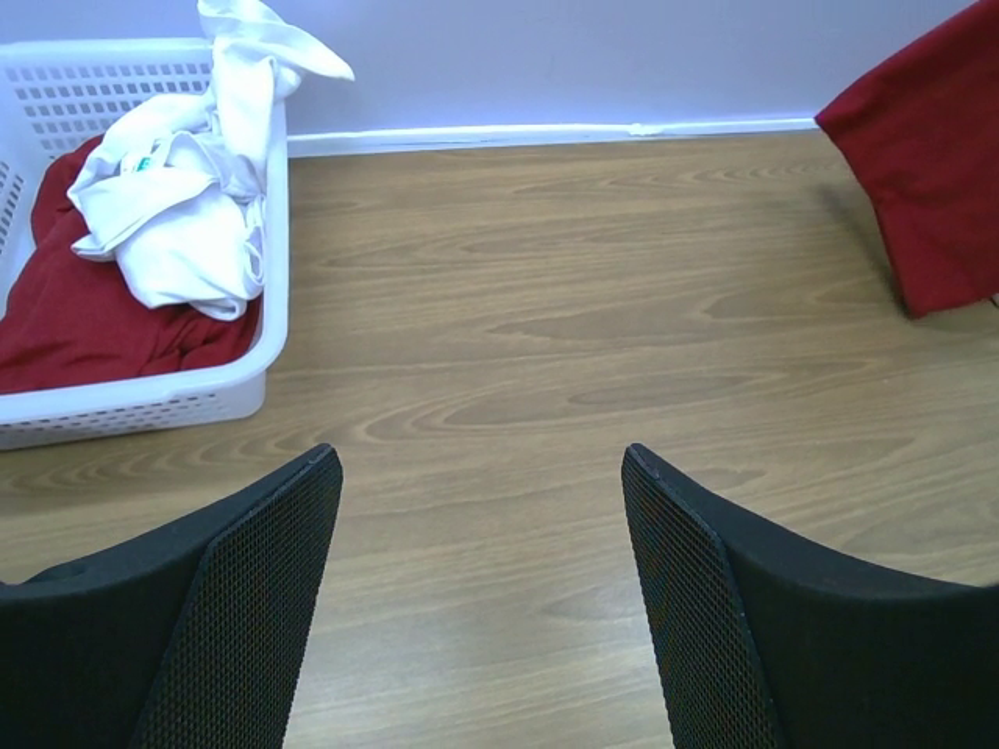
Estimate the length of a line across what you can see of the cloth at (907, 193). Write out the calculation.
Real size ≈ 20.8 cm
Endpoints: (907, 47), (907, 308)
Size in the image = 308 − 47 = 261 px
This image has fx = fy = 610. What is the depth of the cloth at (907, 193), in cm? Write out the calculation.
Distance = focal length × real size ÷ size in the image = 610 × 20.8 ÷ 261 = 48.6 cm
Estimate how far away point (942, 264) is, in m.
0.51
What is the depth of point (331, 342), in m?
0.48
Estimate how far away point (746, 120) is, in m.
0.68
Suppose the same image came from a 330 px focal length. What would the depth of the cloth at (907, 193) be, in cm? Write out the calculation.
Distance = focal length × real size ÷ size in the image = 330 × 20.8 ÷ 261 = 26.3 cm
